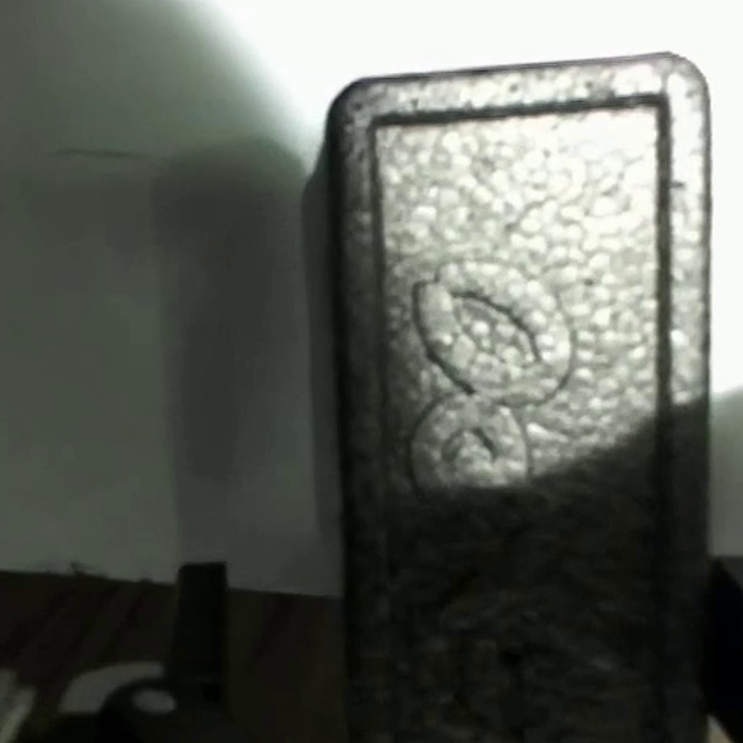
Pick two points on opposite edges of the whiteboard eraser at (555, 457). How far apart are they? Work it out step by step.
Physical size ≈ 5.1 cm
Edges: (336, 457), (708, 457)
Size in the image = 708 − 336 = 372 px
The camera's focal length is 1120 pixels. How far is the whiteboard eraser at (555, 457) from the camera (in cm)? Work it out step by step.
Distance from the camera = focal length × physical size ÷ size in the image = 1120 × 5.1 ÷ 372 = 15.4 cm
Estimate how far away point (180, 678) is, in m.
0.12
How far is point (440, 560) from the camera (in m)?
0.16
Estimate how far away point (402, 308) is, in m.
0.15
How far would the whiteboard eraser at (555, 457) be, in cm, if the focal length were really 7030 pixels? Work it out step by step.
Distance from the camera = focal length × physical size ÷ size in the image = 7030 × 5.1 ÷ 372 = 96.4 cm
